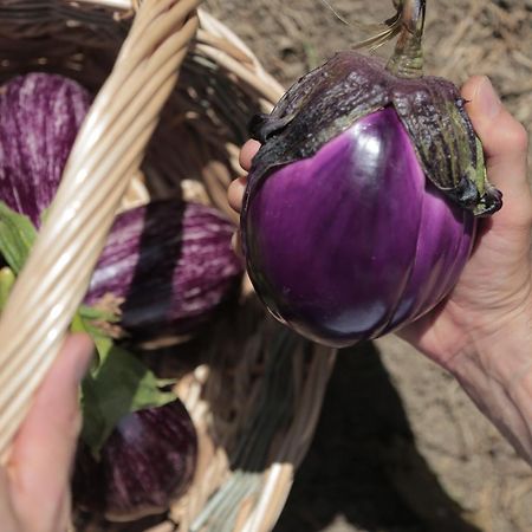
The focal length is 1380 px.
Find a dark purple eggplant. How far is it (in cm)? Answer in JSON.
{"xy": [167, 267], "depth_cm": 88.8}
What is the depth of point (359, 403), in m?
1.043
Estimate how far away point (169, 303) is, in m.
0.889
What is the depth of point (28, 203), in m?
0.892
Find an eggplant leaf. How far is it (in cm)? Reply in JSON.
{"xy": [115, 388], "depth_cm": 84.5}
